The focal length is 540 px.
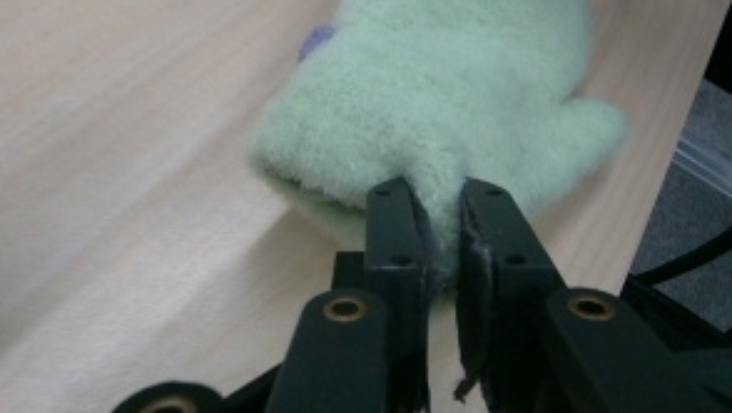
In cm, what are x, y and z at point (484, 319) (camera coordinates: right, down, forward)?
(1.7, 1.6, 7.7)

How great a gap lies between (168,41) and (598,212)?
0.13 metres

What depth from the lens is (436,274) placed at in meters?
0.09

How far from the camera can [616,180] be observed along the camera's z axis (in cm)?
16.3

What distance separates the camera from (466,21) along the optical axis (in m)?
0.12

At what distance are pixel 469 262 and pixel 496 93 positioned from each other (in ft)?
0.15

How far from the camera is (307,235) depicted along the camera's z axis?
0.13 metres

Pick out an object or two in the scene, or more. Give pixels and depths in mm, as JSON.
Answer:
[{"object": "sock", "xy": [449, 73], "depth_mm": 108}]

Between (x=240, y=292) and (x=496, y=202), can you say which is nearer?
(x=496, y=202)

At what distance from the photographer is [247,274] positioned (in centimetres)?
12.4

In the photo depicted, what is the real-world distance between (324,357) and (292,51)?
11.9 cm

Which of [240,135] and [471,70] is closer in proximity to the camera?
[471,70]

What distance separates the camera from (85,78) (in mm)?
140

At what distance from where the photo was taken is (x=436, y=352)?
111mm

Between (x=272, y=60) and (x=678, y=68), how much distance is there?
0.497ft

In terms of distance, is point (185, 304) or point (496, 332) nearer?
point (496, 332)

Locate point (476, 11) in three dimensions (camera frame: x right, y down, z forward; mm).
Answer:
(27, -47, 127)

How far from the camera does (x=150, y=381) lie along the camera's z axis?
0.11 m
